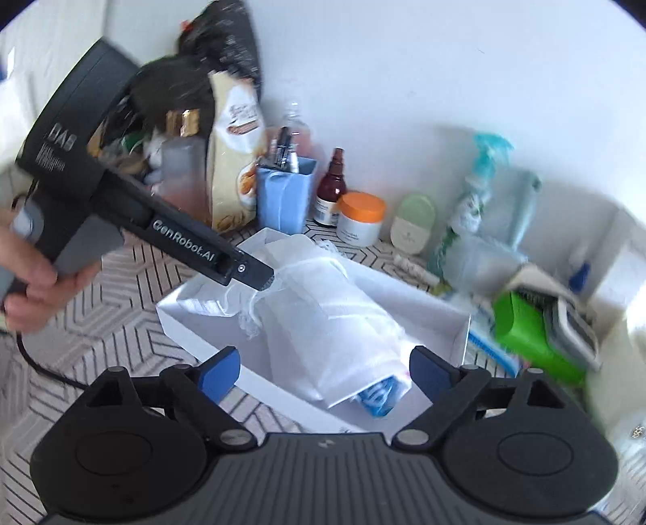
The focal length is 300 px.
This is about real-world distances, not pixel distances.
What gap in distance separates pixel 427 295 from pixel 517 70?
32.5 centimetres

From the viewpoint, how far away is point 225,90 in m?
0.265

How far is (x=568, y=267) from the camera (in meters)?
0.325

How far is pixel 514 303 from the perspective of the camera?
29.1 cm

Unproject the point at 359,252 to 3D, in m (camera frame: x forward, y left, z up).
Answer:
(0.427, -0.049, 0.038)

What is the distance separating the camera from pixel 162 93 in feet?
1.102

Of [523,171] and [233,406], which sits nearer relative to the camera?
[233,406]

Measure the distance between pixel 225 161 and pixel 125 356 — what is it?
24.0 cm

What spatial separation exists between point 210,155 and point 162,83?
0.182m

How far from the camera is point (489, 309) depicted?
327mm

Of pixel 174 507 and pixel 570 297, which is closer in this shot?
pixel 174 507

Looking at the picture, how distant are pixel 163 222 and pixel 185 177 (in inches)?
10.12

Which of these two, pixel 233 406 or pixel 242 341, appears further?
pixel 242 341

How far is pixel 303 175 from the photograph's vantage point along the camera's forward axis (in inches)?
14.14

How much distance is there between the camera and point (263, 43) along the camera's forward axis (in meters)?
0.416

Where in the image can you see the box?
(190, 299)

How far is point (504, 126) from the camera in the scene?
311 millimetres

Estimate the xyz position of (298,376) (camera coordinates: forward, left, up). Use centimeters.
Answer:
(21.2, 2.0, -7.1)
